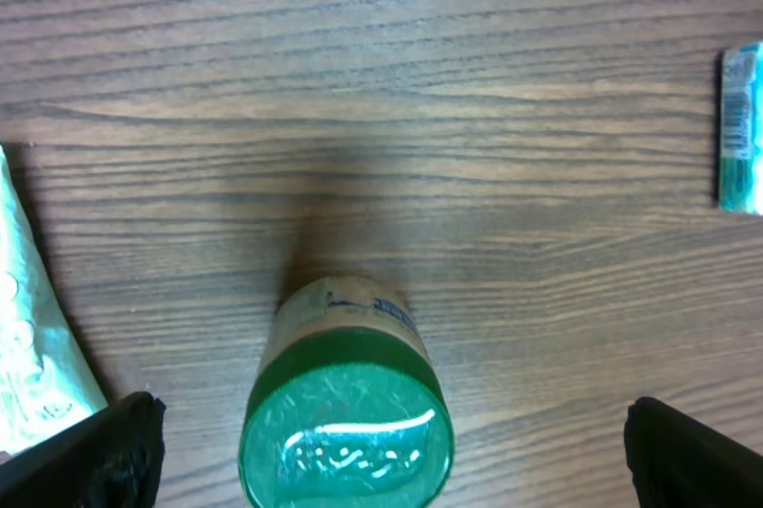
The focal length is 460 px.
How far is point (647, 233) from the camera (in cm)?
22.9
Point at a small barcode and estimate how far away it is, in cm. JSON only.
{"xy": [736, 101], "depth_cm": 20.3}
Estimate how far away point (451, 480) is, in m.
0.249
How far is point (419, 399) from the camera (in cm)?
13.6
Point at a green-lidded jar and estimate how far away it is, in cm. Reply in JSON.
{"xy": [348, 432], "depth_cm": 13.4}
